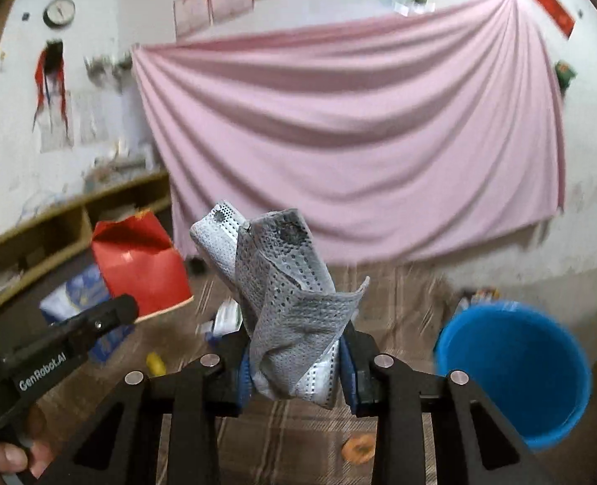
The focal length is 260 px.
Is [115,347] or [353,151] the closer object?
[115,347]

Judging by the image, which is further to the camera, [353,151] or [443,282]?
[353,151]

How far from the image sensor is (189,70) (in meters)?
0.816

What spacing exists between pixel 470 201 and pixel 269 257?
3.295 ft

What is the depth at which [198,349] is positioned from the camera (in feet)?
0.922

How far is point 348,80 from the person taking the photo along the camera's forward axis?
77.4 centimetres

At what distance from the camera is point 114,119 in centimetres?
96.1

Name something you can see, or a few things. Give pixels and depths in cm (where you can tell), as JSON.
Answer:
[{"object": "orange scrap", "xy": [358, 447], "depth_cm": 14.2}, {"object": "blue bucket", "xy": [516, 368]}, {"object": "crumpled grey perforated cloth", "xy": [287, 285], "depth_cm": 7.1}]

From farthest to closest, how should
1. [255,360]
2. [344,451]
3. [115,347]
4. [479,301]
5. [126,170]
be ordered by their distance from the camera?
[479,301], [126,170], [115,347], [344,451], [255,360]

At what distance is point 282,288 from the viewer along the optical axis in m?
0.071

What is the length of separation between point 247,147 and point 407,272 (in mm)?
780

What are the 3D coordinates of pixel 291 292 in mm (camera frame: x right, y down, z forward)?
(-2, 14, 70)

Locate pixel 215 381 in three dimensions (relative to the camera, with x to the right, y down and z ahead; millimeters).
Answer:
(-26, 44, 70)

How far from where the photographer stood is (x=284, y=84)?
0.813 metres

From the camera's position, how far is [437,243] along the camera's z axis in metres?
0.899

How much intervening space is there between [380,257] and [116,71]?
1.615 meters

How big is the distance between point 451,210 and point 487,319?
2.086 ft

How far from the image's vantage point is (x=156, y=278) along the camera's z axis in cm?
16.0
